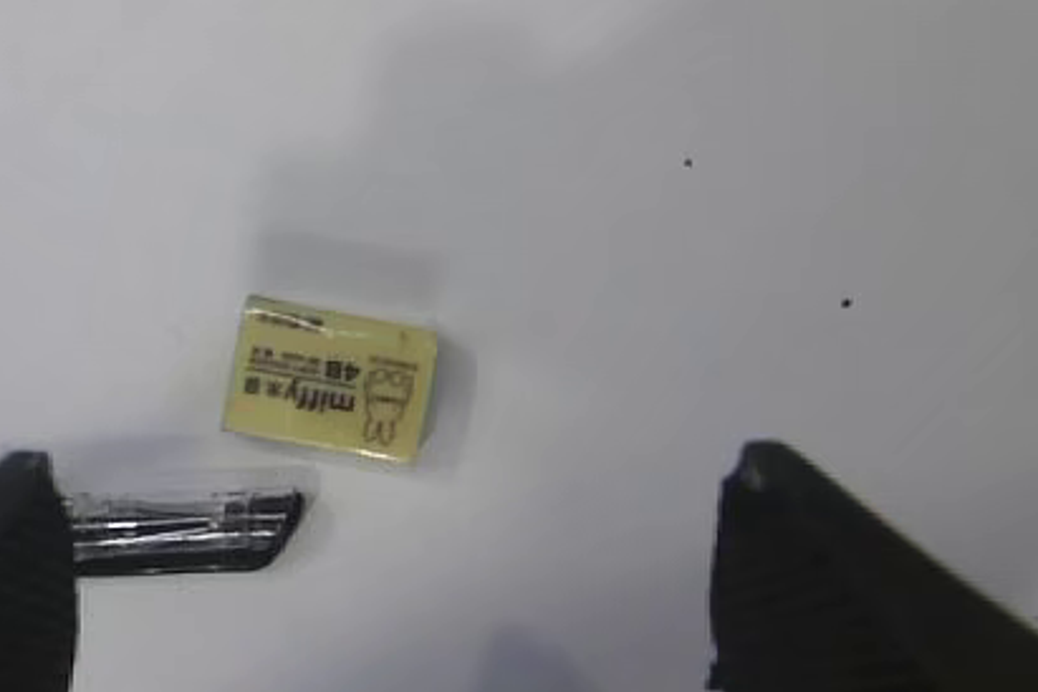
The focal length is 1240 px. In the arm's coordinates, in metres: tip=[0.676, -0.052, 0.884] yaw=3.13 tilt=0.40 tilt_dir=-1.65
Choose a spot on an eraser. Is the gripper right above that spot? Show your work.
Eraser: pixel (329, 382)
Spot straight below the gripper: (367, 366)
Offset right in the image ≈ -0.006 m
Offset up in the image ≈ -0.003 m
Image right, in the arm's axes = (cos(yaw), sin(yaw)) = (cos(3.13), sin(3.13)) = (-1.000, 0.012)
Image up, in the arm's axes = (-sin(yaw), cos(yaw)) = (-0.012, -1.000)
Move = offset right × image right + offset up × image up = -0.006 × (-1.000, 0.012) + (-0.003) × (-0.012, -1.000) = (0.006, 0.003) m
Target = tip + move = (0.676, -0.052) + (0.006, 0.003) = (0.682, -0.049) m
Distance to move = √(0.006² + 0.003²) = 0.007 m
Lined up (within 0.02 m)? 0.007 < 0.02, so yes
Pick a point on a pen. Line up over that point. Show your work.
Pen: pixel (178, 536)
Spot straight below the gripper: (367, 366)
Offset right in the image ≈ -0.031 m
Offset up in the image ≈ -0.028 m
Image right, in the arm's axes = (cos(yaw), sin(yaw)) = (cos(3.13), sin(3.13)) = (-1.000, 0.012)
Image up, in the arm's axes = (-sin(yaw), cos(yaw)) = (-0.012, -1.000)
Move = offset right × image right + offset up × image up = -0.031 × (-1.000, 0.012) + (-0.028) × (-0.012, -1.000) = (0.031, 0.028) m
Target = tip + move = (0.676, -0.052) + (0.031, 0.028) = (0.707, -0.024) m
Distance to move = √(0.031² + 0.028²) = 0.042 m
Lined up before the move (within 0.02 m)? 0.042 ≥ 0.02, so no
